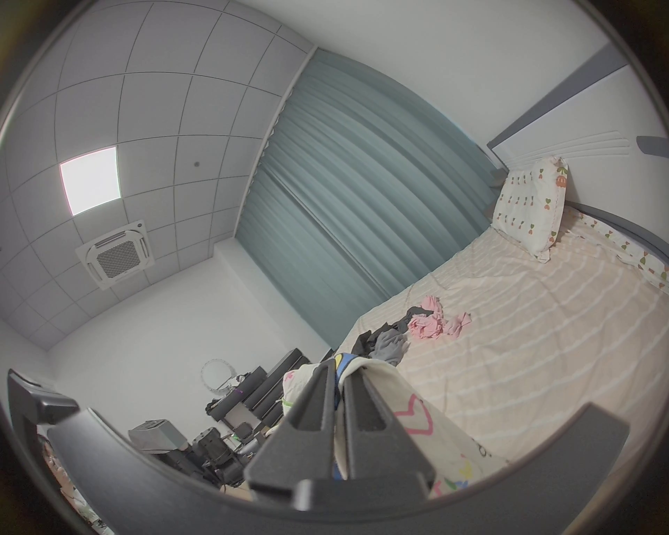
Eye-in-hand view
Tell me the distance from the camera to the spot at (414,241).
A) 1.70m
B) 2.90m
A

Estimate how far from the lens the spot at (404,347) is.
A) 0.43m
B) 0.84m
B

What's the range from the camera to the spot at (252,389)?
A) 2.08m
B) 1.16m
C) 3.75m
A

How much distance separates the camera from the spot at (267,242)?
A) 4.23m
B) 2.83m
B

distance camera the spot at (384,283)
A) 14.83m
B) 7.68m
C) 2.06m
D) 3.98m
C

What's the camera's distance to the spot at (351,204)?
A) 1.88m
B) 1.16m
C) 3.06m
A

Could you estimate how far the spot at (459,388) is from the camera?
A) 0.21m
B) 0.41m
B

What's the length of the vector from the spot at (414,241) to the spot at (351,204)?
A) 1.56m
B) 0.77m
B

